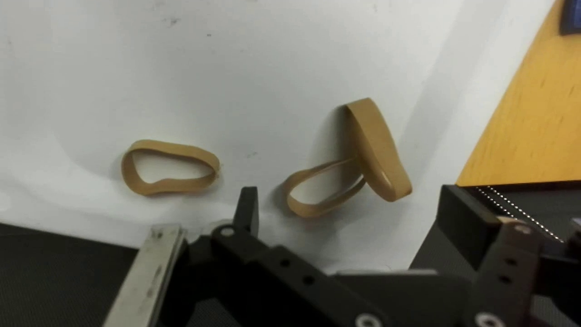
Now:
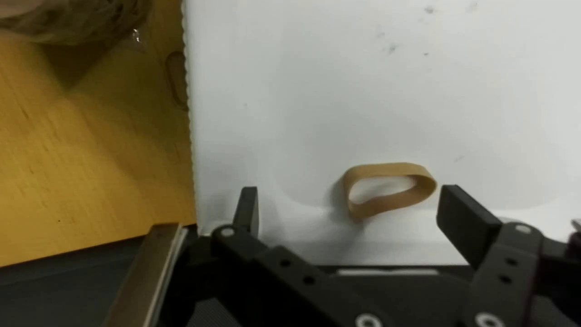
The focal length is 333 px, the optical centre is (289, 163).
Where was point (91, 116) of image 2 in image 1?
out of view
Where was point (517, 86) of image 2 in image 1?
[305, 88]
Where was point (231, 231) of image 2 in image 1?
on the gripper
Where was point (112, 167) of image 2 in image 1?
out of view
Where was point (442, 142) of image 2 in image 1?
[234, 133]
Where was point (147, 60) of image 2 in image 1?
hidden
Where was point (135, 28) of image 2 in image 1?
out of view
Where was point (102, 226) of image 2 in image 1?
out of view
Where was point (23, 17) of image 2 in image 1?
out of view
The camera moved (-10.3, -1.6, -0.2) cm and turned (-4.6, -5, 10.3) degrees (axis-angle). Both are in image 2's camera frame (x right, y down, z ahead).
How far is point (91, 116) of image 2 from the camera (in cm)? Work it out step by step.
Match in image 1: out of view, so can't triangulate
Estimated depth ≈ 32.1 cm
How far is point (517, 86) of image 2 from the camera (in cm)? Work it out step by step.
Match in image 1: (305, 88)
Lens distortion: small
Corrected for the turn = (305, 88) rotated by (4.6, 5, -10.3) degrees = (318, 55)
Parallax in x = 318 - 517 = -199 px
Pixels from centre = 318 - 289 = 29 px
Depth = (focal length × move right - pixels from centre × move ahead) / parallax = (333 × (-10.3) - 29 × (-0.2)) / (-199) = (-3429.9 - (-5.8)) / (-199) = -3424.1 / (-199) = 17.2 cm
